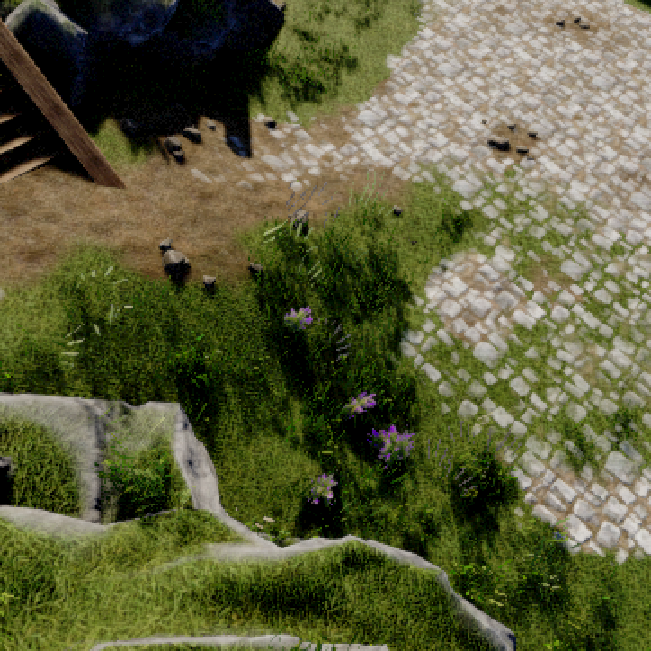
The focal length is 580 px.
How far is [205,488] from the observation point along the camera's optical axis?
749cm

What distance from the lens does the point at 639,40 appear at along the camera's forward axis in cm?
1511

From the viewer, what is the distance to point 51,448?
21.5ft

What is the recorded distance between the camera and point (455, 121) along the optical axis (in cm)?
1295

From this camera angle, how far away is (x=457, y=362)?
975cm

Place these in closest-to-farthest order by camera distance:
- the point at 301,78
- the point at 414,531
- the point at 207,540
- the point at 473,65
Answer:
the point at 207,540
the point at 414,531
the point at 301,78
the point at 473,65

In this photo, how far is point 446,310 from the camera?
1025 cm

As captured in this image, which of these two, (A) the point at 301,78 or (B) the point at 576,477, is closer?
(B) the point at 576,477

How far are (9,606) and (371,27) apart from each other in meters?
14.2

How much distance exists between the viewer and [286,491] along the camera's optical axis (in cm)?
828

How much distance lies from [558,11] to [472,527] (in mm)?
14302

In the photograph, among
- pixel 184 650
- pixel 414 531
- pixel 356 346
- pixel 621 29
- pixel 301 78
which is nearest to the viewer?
pixel 184 650

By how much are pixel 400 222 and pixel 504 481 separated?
5.34 metres

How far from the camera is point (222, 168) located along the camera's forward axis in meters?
10.7

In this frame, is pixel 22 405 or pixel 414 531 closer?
pixel 22 405

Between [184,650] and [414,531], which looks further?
[414,531]

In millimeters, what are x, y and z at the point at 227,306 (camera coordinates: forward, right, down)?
(9121, -1491, -292)

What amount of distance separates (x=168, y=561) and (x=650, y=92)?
15028 millimetres

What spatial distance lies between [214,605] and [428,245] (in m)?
7.53

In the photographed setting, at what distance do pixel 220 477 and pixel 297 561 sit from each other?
233 cm

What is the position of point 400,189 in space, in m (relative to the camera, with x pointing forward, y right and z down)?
(11.77, 1.58, -2.79)

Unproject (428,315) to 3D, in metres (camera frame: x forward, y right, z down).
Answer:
(10.14, 1.88, -0.17)

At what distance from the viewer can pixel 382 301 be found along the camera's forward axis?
995 centimetres
